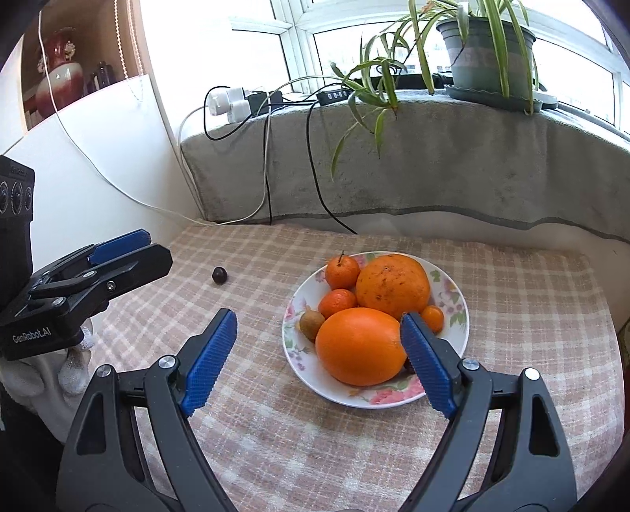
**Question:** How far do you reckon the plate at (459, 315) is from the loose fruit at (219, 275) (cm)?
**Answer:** 31.9 centimetres

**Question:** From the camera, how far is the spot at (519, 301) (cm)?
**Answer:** 20.7 centimetres

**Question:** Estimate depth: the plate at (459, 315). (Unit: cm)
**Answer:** 19.3 centimetres

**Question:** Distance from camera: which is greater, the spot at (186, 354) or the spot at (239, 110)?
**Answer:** the spot at (239, 110)

